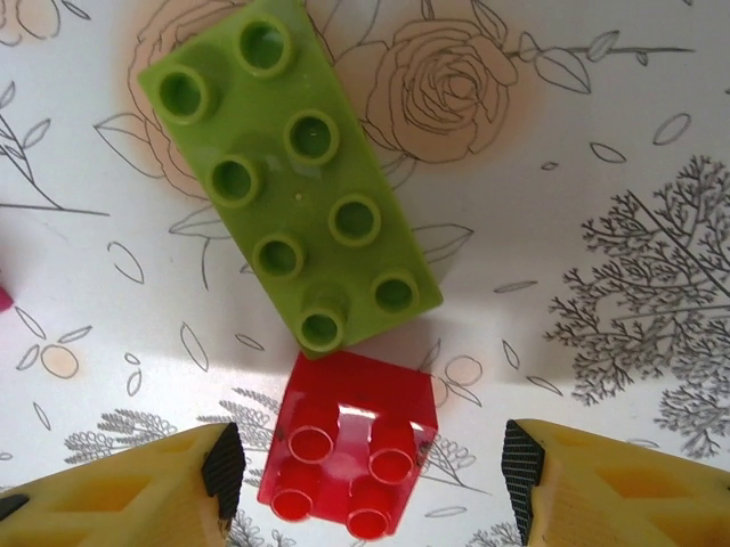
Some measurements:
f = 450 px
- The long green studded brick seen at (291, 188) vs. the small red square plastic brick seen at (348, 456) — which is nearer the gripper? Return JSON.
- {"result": "small red square plastic brick"}
